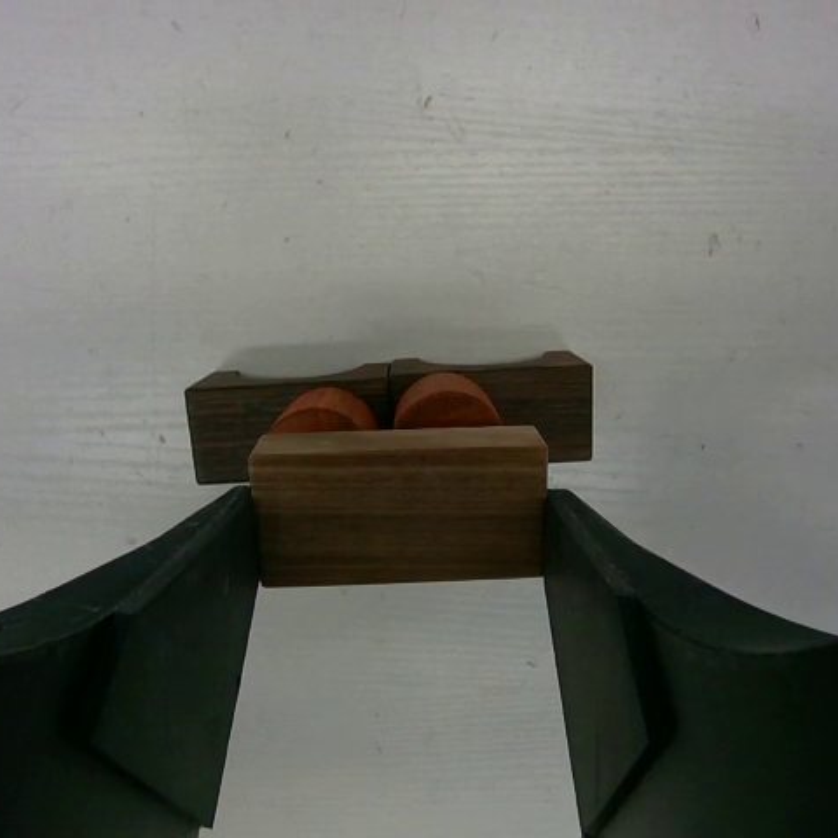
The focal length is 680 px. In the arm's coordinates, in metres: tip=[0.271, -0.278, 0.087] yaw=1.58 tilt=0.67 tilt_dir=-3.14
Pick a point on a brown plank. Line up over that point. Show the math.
Brown plank: pixel (397, 480)
Going straight down, the gripper lands at: (396, 536)
Offset right in the picture ≈ 0.000 m
Offset up in the picture ≈ 0.014 m
Picture right, in the arm's axes = (cos(yaw), sin(yaw)) = (cos(1.58), sin(1.58)) = (-0.009, 1.000)
Picture up, in the arm's axes = (-sin(yaw), cos(yaw)) = (-1.000, -0.009)
Move = offset right × picture right + offset up × picture up = 0.000 × (-0.009, 1.000) + 0.014 × (-1.000, -0.009) = (-0.014, 0.000) m
New position = tip + move = (0.271, -0.278) + (-0.014, 0.000) = (0.257, -0.278) m
Length of the move = √((-0.014)² + 0.000²) = 0.014 m
Lined up already (within 0.02 m)? 0.014 < 0.02, so yes
